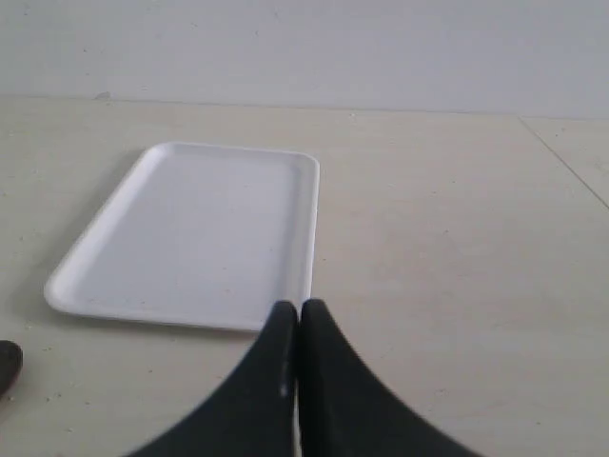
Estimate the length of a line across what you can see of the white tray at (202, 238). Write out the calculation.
True span ≈ 19.4 cm
Edge pixels: (90, 226), (313, 244)
Span in the image = √((313 − 90)² + (244 − 226)²) = 224 px
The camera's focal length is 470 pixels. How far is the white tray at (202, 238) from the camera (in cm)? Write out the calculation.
Depth = focal length × true span / span in the image = 470 × 19.4 / 224 = 40.7 cm
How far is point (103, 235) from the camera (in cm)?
40.6
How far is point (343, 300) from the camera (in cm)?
36.6
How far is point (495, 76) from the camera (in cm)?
65.6
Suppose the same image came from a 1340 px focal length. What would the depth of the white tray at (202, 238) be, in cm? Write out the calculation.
Depth = focal length × true span / span in the image = 1340 × 19.4 / 224 = 116.1 cm
